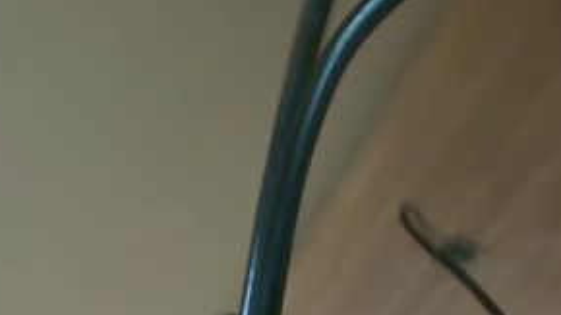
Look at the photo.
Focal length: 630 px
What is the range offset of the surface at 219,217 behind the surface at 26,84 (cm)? 11
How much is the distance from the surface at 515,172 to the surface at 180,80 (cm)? 21
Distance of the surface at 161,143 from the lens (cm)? 40
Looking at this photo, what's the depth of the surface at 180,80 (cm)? 39
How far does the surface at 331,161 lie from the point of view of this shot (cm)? 48
